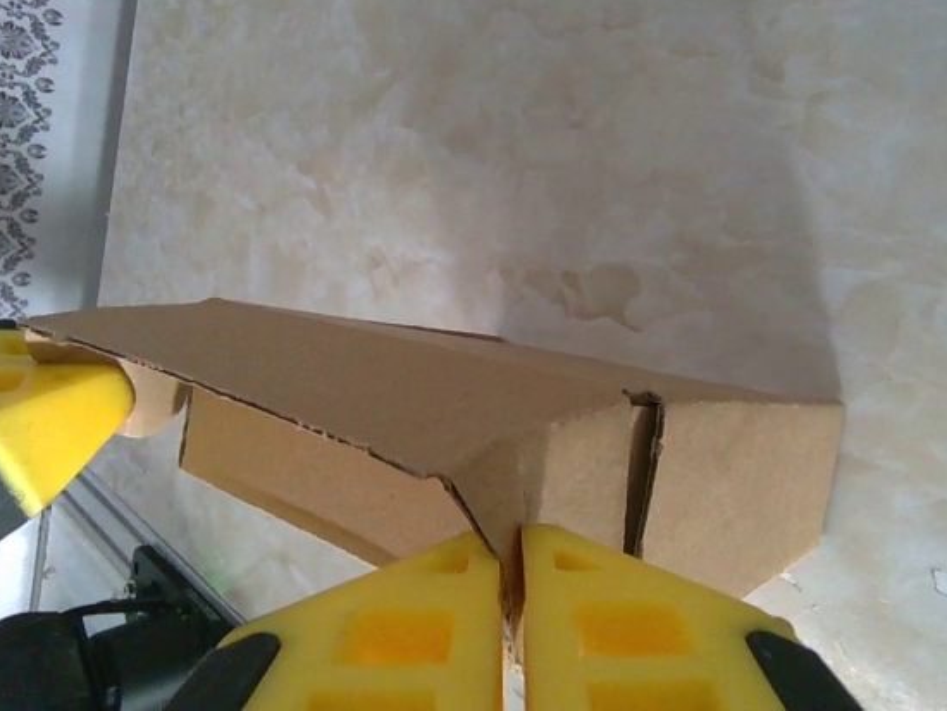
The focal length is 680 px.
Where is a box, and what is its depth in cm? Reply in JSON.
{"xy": [384, 436], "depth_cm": 9.3}
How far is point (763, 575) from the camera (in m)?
0.191
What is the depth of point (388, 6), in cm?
38.4
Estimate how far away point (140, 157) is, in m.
0.573
